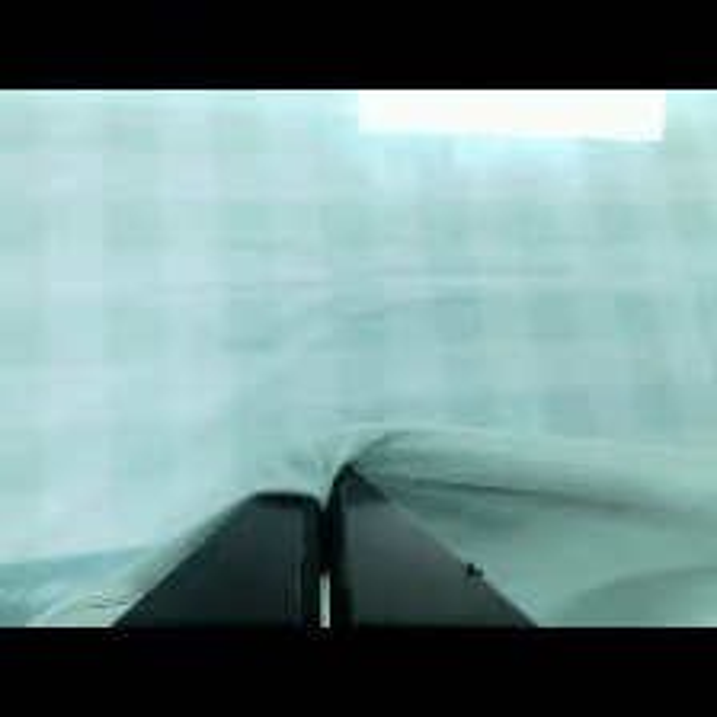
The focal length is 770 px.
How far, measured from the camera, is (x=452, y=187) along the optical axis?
57.1cm

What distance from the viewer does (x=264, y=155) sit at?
543mm

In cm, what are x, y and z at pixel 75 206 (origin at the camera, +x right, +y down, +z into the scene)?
(-16.8, -10.7, 50.0)

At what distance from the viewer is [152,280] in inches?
19.63

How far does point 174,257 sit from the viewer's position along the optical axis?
1.661 ft

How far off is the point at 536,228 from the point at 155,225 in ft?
0.928

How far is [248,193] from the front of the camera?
0.531 metres

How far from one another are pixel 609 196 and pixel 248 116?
0.947ft

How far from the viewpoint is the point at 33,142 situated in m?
0.506

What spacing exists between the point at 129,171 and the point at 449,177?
0.230 meters

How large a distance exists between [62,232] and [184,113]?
0.123m

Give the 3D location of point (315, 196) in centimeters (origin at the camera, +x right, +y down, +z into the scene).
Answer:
(-1.3, -12.3, 54.3)

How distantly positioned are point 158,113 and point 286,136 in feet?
0.296

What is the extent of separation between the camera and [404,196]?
55.9cm

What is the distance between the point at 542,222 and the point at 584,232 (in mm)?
34

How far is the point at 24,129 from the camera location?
19.97 inches

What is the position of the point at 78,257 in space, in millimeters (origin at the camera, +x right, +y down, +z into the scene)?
(-163, -73, 491)

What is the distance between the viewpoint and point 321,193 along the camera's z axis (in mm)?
545
